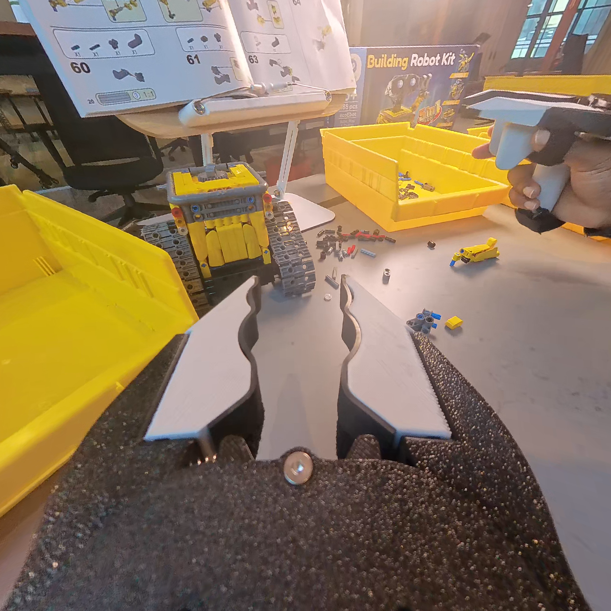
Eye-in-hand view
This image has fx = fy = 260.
[request] please estimate depth for the kit box at pixel (413, 86)
(Unit: cm)
[reply] 55.4 cm or so.
[request] How much distance separates the camera from the small yellow sub-assembly at pixel (476, 253)? (Unit: cm)
[reply] I'd estimate 32.5 cm.
[request] Estimate the camera's range to the yellow brick at pixel (453, 322). (Unit: cm)
[reply] Around 24.8 cm.
[request] Which one is more in the foreground, the white stand at pixel (297, 198) or the empty yellow bin at pixel (66, 314)?
[reply] Going with the empty yellow bin.
[request] How much distance separates the camera from the spot at pixel (111, 357)? (Unit: cm)
[reply] About 23.2 cm from the camera.
[request] From the camera's point of view, which is nearer: the spot at pixel (68, 462) or the spot at pixel (4, 161)?
[reply] the spot at pixel (68, 462)
[request] The spot at pixel (132, 204) or the spot at pixel (17, 192), farther from camera?
[reply] Probably the spot at pixel (132, 204).
[request] The spot at pixel (488, 428) — depth? (Unit: cm)
[reply] That's 6.4 cm.
